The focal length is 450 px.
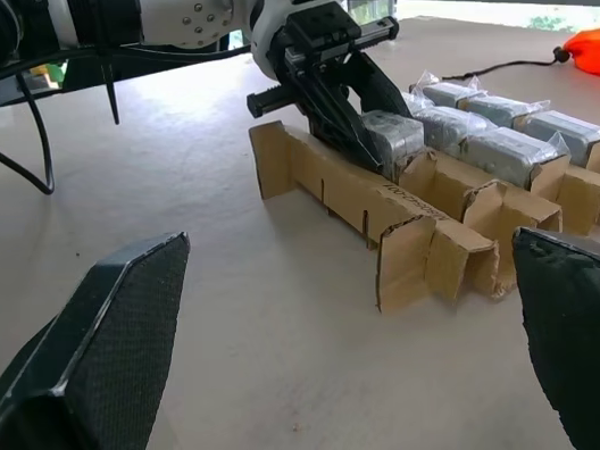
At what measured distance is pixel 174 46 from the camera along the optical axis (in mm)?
312

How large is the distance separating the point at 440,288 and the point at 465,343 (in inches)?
1.16

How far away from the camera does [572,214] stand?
0.231 meters

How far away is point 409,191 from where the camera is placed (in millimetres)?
243

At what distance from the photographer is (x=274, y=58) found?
0.273m

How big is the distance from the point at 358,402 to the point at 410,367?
26mm

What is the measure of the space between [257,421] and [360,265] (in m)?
0.098

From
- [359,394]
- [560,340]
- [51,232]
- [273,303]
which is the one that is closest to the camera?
[560,340]

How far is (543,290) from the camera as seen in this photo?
0.085m

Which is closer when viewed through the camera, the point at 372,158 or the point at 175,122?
the point at 372,158

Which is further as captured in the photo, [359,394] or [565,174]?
[565,174]

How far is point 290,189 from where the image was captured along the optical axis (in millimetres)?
308

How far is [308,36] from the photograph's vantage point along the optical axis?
252 millimetres

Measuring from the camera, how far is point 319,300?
21.5 cm

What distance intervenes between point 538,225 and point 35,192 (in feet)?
1.116

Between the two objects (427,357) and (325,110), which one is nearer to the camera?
(427,357)

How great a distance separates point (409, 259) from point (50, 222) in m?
0.241

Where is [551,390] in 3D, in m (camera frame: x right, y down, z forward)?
(0.046, 0.030, 0.082)

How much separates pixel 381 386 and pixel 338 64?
19.0 centimetres

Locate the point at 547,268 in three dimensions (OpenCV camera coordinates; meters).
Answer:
(0.046, 0.008, 0.084)

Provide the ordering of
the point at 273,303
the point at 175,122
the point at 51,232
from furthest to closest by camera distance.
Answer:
the point at 175,122
the point at 51,232
the point at 273,303

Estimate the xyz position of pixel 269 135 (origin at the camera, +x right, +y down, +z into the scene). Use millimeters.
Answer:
(-19, -56, 283)

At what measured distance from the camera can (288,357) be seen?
18.9 centimetres
